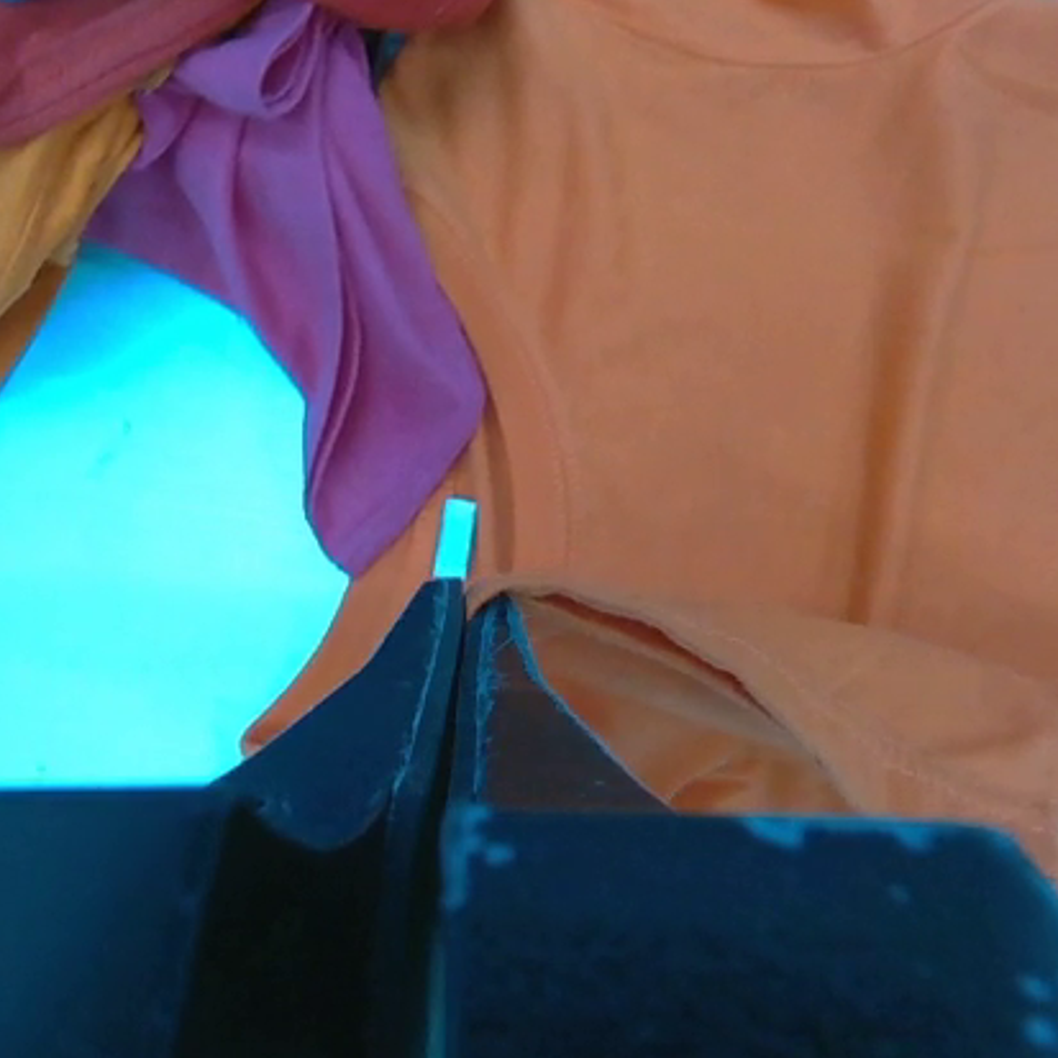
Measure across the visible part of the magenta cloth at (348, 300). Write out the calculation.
Real size ≈ 13.1 cm
Opposite edges: (173, 73), (462, 448)
Size in the image = √((462 − 173)² + (448 − 73)²) = 473 px
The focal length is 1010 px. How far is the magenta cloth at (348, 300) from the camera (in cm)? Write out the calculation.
Distance from the camera = focal length × real size / size in the image = 1010 × 13.1 / 473 = 28.0 cm
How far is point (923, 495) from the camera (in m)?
0.327
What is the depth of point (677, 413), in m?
0.331
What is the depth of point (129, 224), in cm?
31.1
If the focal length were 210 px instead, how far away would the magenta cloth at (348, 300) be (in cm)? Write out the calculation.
Distance from the camera = focal length × real size / size in the image = 210 × 13.1 / 473 = 5.8 cm
